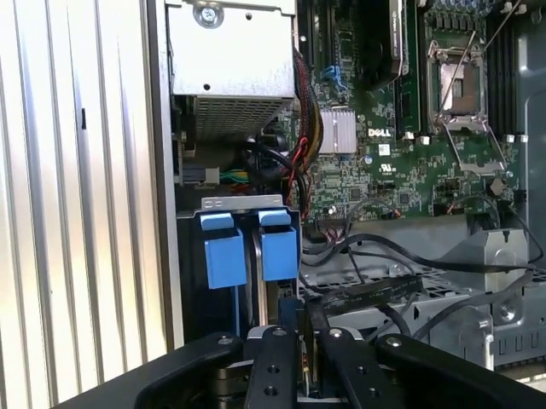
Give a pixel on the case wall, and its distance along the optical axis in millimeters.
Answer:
(86, 214), 305 millimeters

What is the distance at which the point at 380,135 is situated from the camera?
0.353 m

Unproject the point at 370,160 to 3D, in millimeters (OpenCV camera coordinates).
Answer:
(100, -49, 343)

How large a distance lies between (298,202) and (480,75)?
0.275 m

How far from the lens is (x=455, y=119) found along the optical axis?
369mm

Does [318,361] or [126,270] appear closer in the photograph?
[318,361]

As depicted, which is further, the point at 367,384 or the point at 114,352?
the point at 114,352

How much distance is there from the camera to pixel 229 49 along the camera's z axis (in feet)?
0.554

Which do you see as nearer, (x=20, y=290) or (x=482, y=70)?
(x=20, y=290)

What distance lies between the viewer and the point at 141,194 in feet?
1.048

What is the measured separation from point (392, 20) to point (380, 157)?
0.129 metres

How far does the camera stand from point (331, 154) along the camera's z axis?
337 mm

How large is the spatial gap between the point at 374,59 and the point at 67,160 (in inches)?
11.43

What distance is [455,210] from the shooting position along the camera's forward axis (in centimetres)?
37.9

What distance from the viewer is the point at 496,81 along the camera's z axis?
386mm

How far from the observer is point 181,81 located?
0.163 metres

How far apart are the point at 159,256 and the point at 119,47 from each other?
0.654ft

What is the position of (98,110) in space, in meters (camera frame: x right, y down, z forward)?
(-0.159, -0.090, 0.306)
